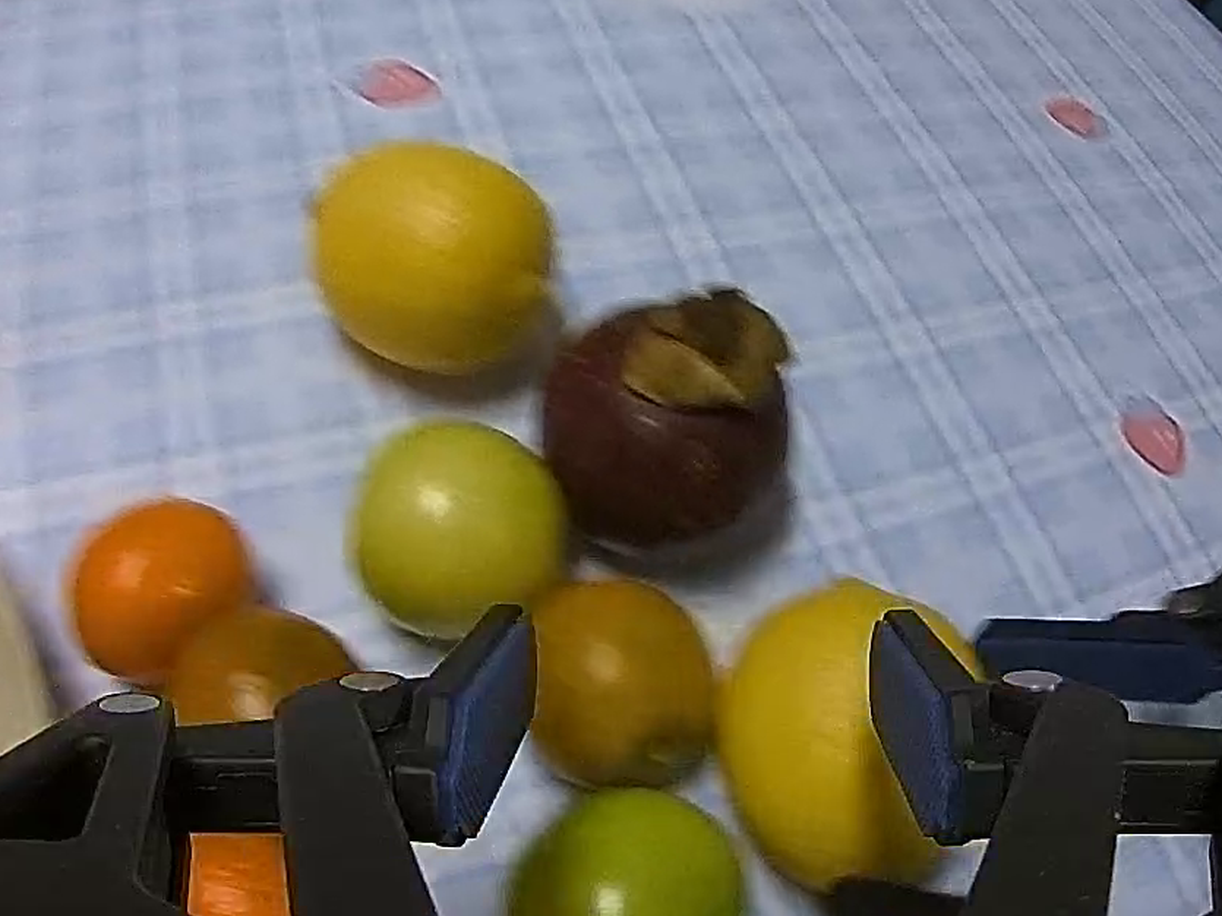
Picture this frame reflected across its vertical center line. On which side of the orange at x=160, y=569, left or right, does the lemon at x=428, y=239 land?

left

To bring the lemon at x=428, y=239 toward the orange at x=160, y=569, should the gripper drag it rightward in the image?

no

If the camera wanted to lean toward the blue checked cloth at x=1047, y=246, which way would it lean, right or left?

right

